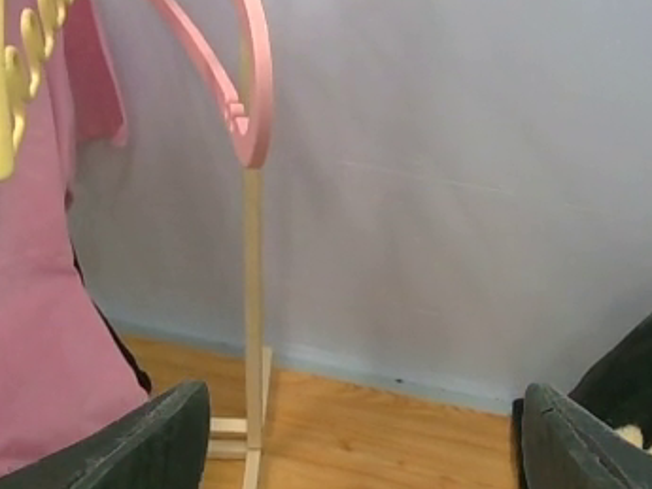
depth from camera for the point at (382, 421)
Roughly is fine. It's roughly 73 centimetres from the lens.
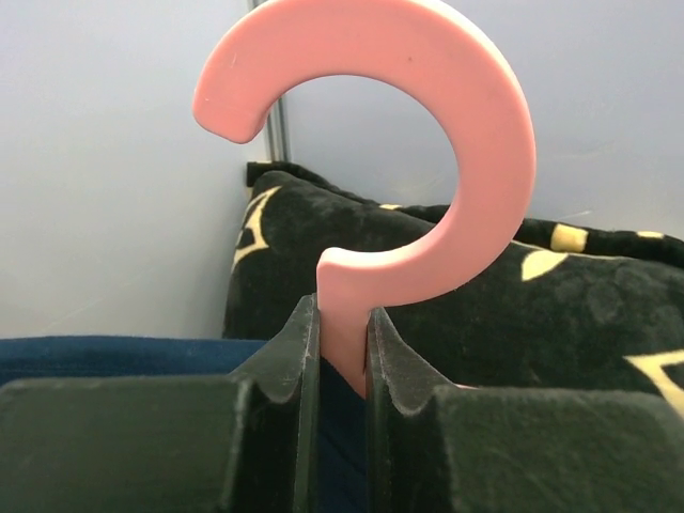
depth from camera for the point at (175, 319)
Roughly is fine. It's roughly 63 centimetres from the lens.
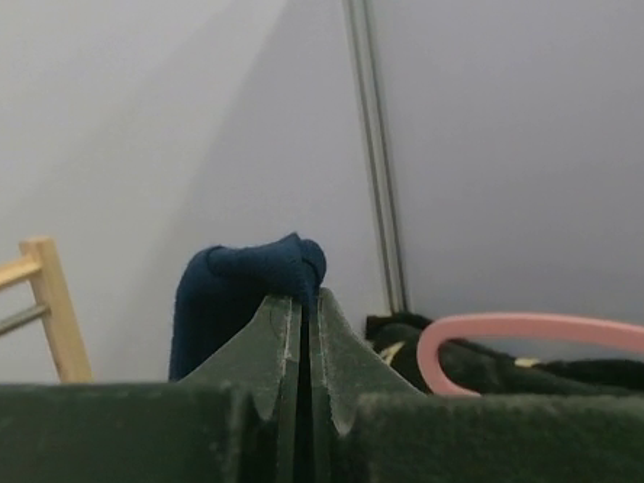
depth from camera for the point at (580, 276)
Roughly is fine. It's roughly 70 centimetres from the lens.
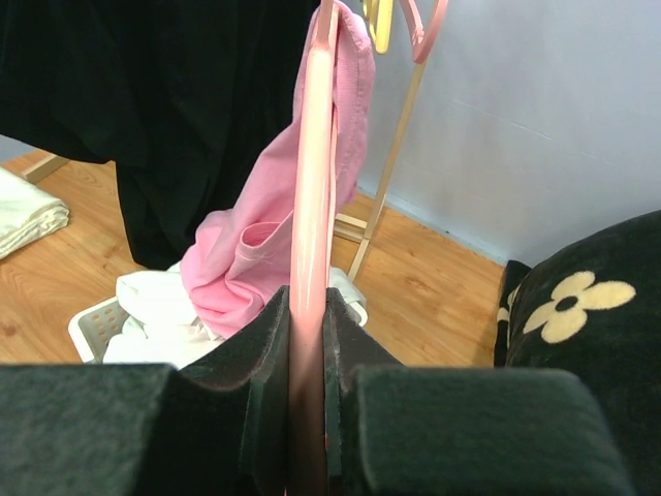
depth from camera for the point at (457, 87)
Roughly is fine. It's roughly 66 centimetres from the lens.
